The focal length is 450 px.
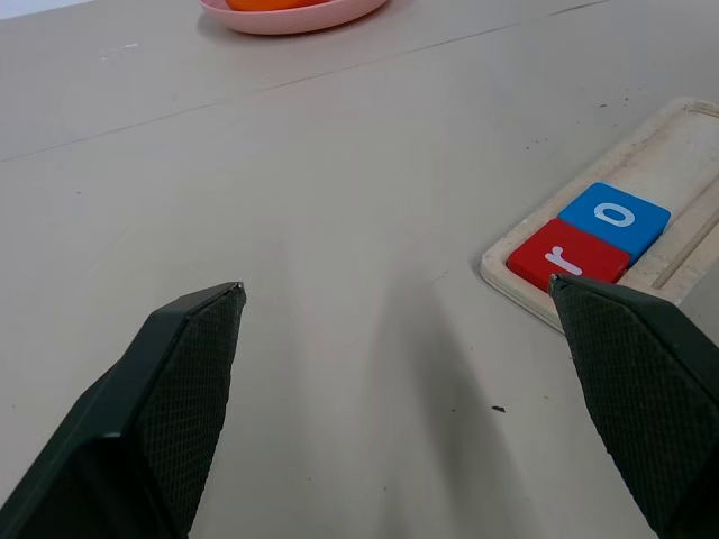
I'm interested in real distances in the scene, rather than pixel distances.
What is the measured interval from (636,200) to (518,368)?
0.094m

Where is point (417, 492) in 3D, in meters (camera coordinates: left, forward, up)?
(-0.015, 0.118, -0.061)

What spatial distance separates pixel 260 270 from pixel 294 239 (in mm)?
21

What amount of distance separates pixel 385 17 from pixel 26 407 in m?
0.381

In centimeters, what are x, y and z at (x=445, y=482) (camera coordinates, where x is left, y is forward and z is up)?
(-2.3, 11.9, -5.8)

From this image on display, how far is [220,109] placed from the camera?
29.6 centimetres

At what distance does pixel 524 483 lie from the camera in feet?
0.380

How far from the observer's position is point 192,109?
0.301 meters

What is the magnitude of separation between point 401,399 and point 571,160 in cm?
15.1

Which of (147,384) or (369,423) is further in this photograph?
(369,423)

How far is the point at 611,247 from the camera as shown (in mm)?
161

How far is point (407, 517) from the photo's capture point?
11.4 centimetres

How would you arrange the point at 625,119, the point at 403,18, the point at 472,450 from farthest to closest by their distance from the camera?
the point at 403,18
the point at 625,119
the point at 472,450

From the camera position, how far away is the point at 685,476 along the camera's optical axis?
6.1cm

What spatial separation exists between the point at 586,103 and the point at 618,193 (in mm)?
92

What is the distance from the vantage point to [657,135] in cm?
21.9

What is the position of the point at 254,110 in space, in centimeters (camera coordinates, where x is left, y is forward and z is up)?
(7.1, 28.9, 10.4)

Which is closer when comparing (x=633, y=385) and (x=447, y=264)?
(x=633, y=385)

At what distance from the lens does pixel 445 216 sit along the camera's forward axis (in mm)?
195

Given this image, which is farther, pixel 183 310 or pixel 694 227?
pixel 694 227

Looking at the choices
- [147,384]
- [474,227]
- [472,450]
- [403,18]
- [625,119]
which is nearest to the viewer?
[147,384]

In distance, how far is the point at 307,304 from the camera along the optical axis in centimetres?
16.8

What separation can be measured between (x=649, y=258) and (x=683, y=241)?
0.019 meters
